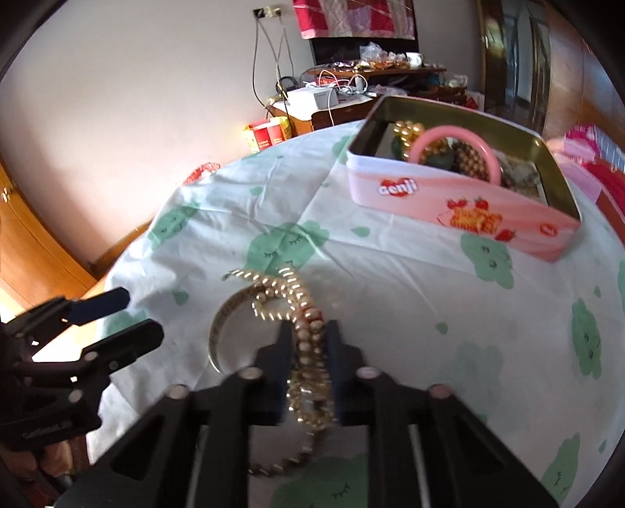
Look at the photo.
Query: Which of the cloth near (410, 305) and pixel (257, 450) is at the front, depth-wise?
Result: Pixel (257, 450).
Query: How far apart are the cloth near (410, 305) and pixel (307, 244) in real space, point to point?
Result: ~3.2 in.
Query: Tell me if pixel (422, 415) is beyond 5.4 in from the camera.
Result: No.
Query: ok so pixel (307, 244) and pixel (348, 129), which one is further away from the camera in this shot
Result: Pixel (348, 129).
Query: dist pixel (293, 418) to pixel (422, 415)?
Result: ~2.6 in.
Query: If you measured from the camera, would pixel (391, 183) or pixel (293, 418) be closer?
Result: Pixel (293, 418).
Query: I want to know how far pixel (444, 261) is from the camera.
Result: ~5.5 in.
